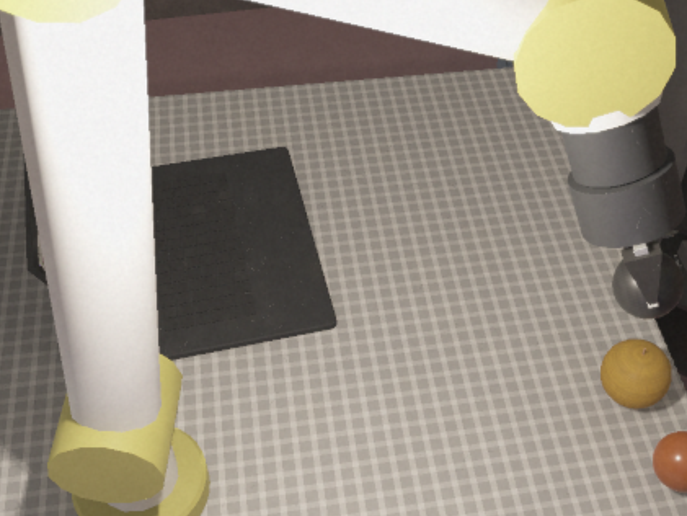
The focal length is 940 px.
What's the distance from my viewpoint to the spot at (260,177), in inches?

53.0

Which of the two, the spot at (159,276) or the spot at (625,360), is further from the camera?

spot at (159,276)

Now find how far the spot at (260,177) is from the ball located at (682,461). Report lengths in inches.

27.2

